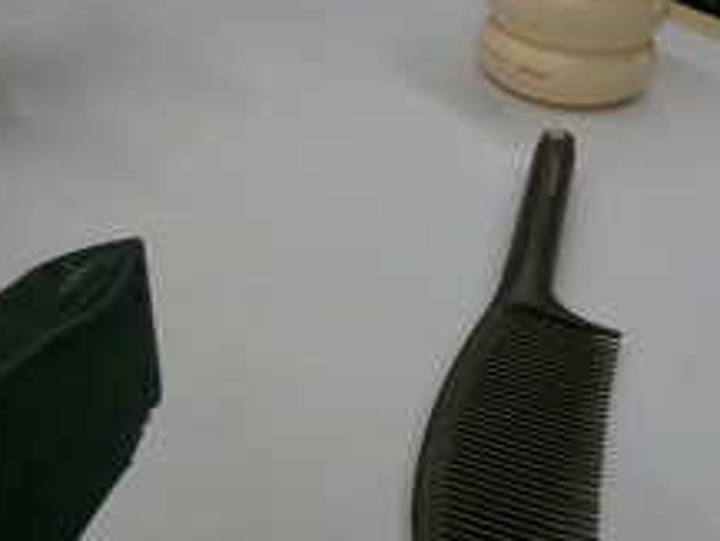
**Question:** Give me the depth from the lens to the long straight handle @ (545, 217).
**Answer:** Maybe 0.276 meters.

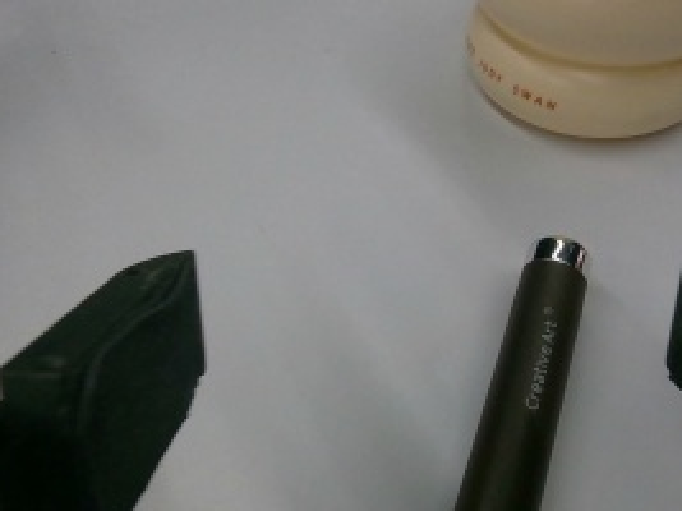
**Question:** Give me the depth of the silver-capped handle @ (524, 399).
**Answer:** Maybe 0.133 meters.

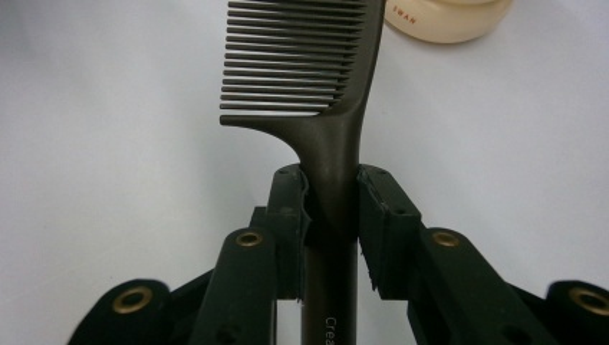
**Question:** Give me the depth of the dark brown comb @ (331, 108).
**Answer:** Maybe 0.096 meters.

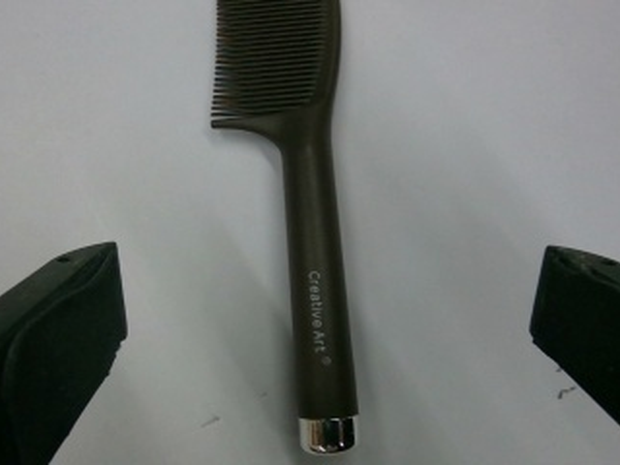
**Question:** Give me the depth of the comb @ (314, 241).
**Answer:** Maybe 0.141 meters.

